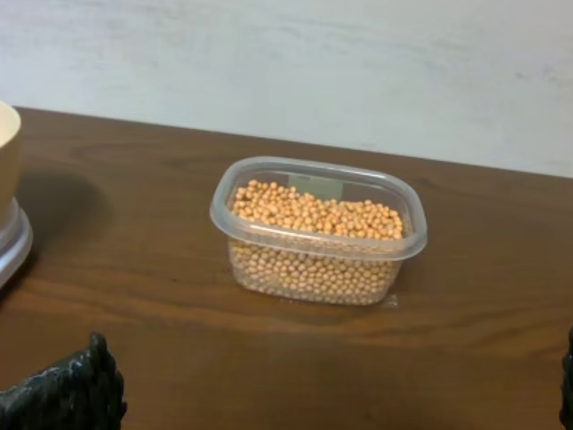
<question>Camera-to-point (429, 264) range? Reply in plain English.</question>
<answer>The camera is 40.6 cm from point (429, 264).</answer>
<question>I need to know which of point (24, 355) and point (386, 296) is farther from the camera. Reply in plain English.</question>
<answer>It would be point (386, 296).</answer>
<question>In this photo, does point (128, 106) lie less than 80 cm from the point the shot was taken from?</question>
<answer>yes</answer>
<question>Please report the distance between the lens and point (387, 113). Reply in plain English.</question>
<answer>I'd estimate 58.1 cm.</answer>
